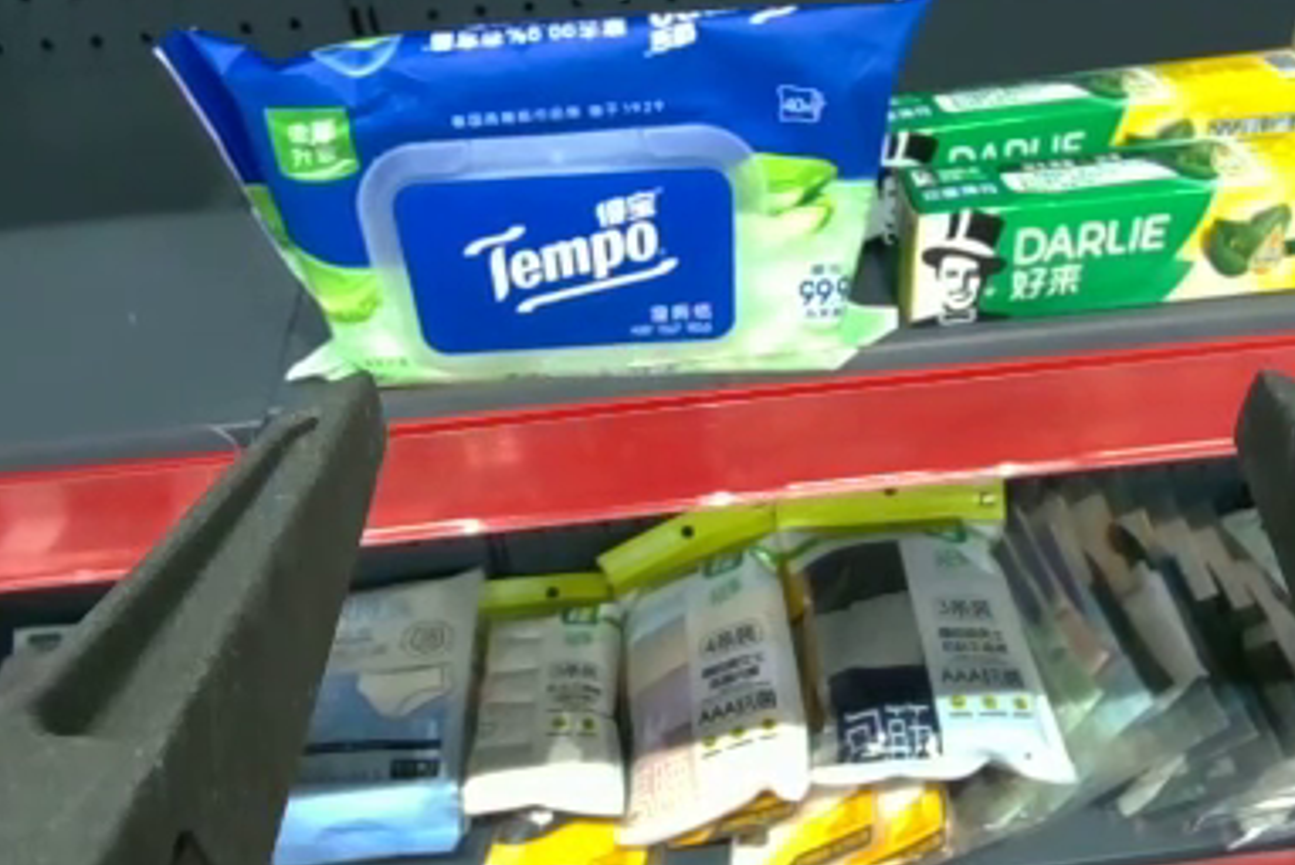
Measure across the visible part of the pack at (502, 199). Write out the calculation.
Actual size ~ 18.9 cm
Endpoints: (257, 212), (876, 180)
Size in the image = sqrt((876 - 257)**2 + (212 - 180)**2) = 620 px
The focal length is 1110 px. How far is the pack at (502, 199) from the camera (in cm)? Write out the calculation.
Depth = focal length * actual size / size in the image = 1110 * 18.9 / 620 = 33.8 cm
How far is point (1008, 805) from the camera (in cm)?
71.1
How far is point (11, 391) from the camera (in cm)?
39.0
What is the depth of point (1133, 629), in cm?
75.8
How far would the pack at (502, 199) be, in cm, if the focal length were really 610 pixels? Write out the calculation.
Depth = focal length * actual size / size in the image = 610 * 18.9 / 620 = 18.6 cm
